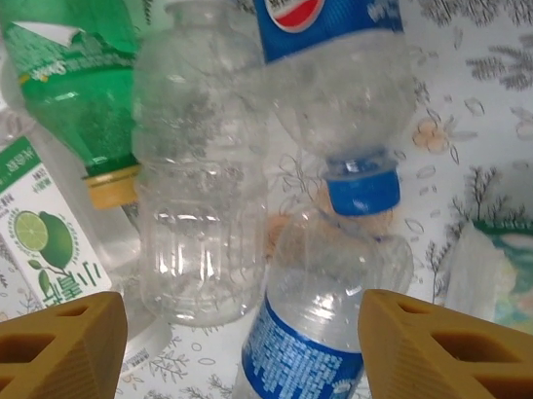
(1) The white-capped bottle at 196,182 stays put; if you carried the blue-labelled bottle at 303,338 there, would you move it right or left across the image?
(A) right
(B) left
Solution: B
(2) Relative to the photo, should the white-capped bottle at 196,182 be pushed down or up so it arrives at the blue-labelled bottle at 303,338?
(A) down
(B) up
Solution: A
